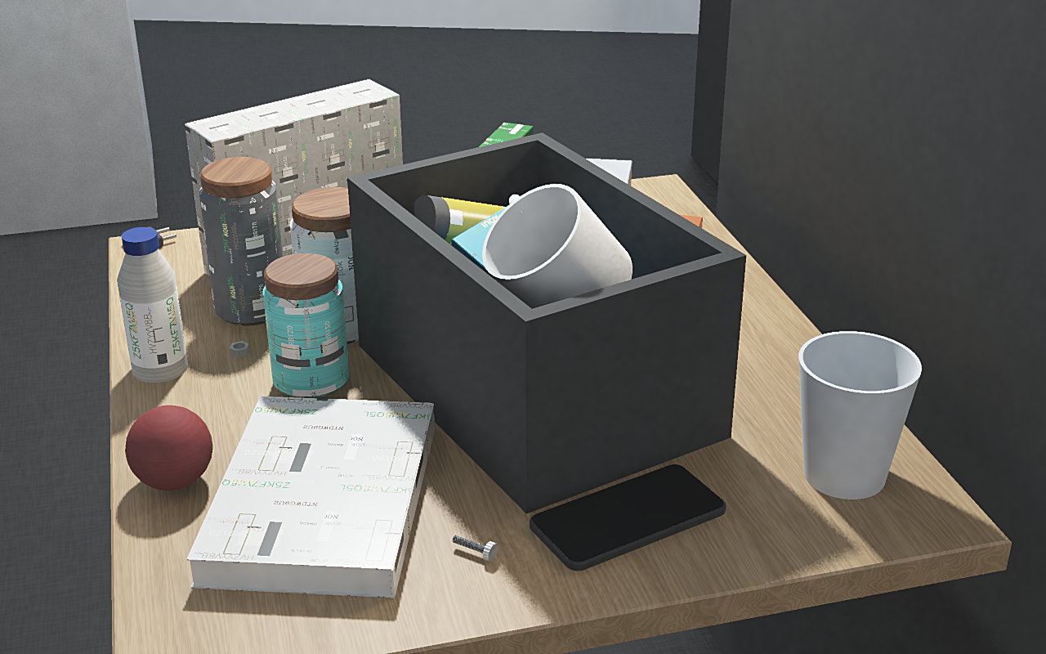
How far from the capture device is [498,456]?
108.3 centimetres

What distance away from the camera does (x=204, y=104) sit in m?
3.734

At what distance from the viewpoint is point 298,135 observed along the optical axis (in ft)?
4.444

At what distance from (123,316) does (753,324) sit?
58.0cm

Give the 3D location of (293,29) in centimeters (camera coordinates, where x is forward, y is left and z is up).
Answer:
(430.0, 71.2, 92.3)

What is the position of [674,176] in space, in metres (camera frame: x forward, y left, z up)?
(1.631, -0.179, 0.178)

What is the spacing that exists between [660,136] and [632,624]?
265.2 centimetres

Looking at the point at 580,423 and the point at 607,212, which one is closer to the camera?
the point at 580,423

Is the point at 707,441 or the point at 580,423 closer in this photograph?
the point at 580,423

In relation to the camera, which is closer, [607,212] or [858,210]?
[607,212]

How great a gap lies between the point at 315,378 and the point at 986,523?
0.560 metres

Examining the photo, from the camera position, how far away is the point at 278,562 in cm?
97.6

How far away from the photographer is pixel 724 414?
3.736ft

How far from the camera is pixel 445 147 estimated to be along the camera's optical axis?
11.352 ft

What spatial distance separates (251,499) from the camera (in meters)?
1.040

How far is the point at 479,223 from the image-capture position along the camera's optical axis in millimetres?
1182

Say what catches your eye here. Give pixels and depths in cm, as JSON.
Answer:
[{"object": "jar", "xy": [306, 325], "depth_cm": 116.8}, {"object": "cup", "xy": [851, 418], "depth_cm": 103.3}]

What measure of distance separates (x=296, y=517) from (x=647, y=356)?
291 mm
